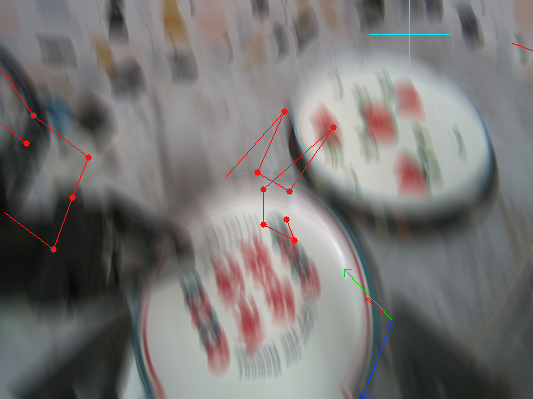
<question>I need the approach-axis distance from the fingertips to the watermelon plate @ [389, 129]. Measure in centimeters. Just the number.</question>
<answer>22.3</answer>
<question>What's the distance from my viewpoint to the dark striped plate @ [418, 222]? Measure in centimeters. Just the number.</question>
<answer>24.5</answer>
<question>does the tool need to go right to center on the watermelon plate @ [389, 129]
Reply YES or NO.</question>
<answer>YES.</answer>
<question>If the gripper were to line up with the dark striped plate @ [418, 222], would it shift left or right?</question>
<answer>right</answer>
